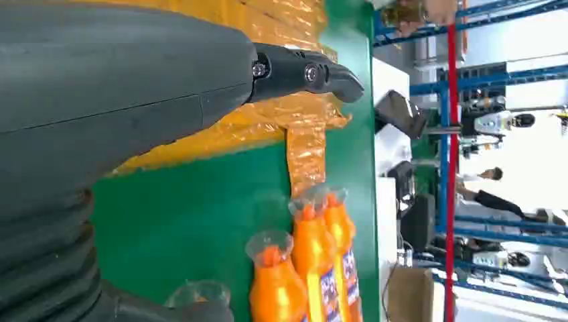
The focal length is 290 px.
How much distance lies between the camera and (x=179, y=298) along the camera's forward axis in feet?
0.999

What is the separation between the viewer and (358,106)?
736mm

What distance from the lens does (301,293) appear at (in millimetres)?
385

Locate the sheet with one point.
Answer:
[288, 27]

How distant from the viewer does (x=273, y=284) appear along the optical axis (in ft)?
1.205

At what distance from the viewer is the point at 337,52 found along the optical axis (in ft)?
2.038

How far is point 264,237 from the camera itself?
40.4cm

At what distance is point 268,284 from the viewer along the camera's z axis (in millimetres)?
368

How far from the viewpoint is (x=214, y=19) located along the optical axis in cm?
33.7
